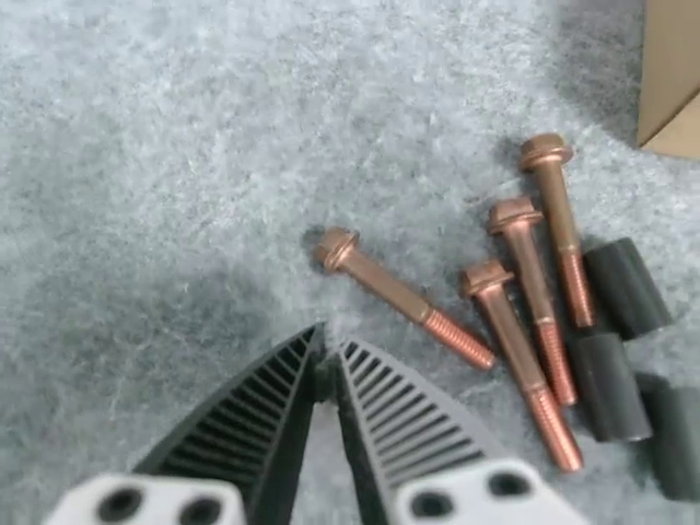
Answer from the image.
Q1. Find the depth of the grey carpet at pixel column 164, row 164. Measure in centimetres.
A1. 20.0 cm

Q2. Compute the norm of the vector from the grey carpet at pixel column 164, row 164 to the point at column 654, row 179. Measure in centimetres.
A2. 19.4 cm

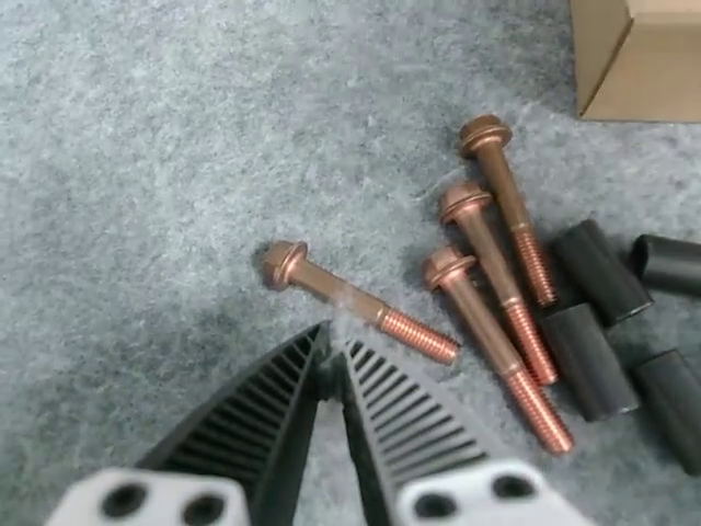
Q3. Find the depth of the point at column 261, row 435. Measure in centimetres.
A3. 9.3 cm

Q4. Compute the norm of the vector from the point at column 261, row 435 to the grey felt mat at pixel column 141, row 163. Measure in centimetres.
A4. 15.3 cm

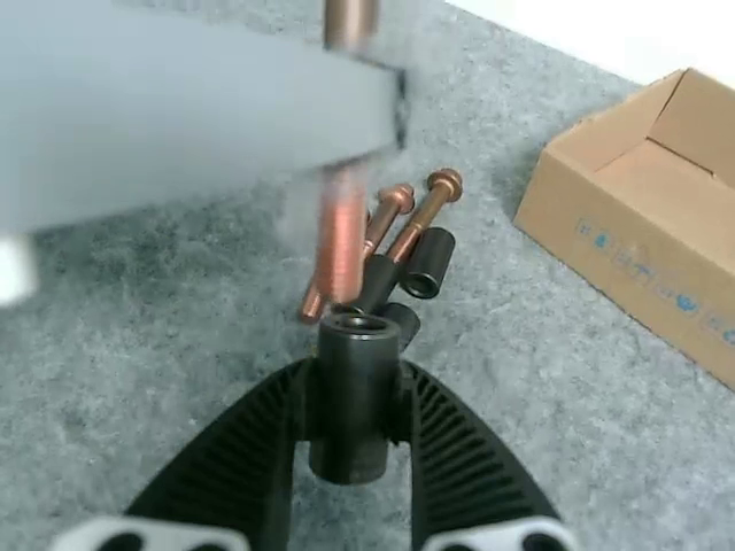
Q5. Find the depth of the point at column 651, row 312. Measure in centimetres.
A5. 23.6 cm

Q6. Compute the norm of the vector from the sleeve at pixel column 355, row 402 to the point at column 557, row 24. Measure in centimetres.
A6. 40.5 cm

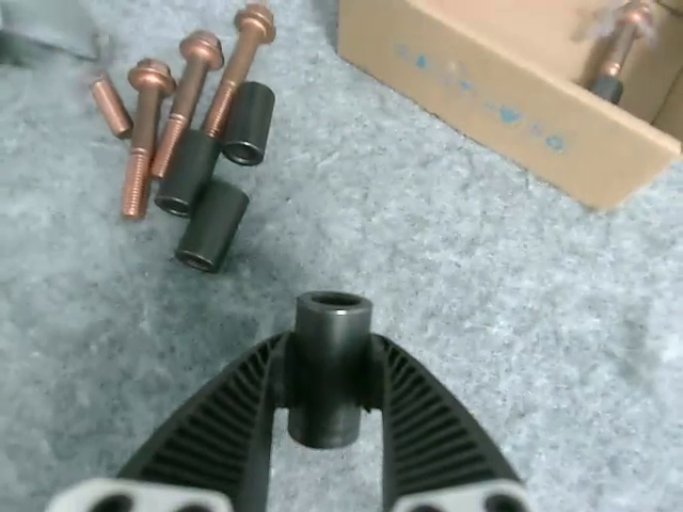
Q7. Find the depth of the point at column 258, row 236. Measure in centimetres.
A7. 19.8 cm

Q8. Compute the norm of the vector from the black sleeve at pixel column 331, row 372 to the point at column 12, row 443. Measure in centimetres.
A8. 12.5 cm

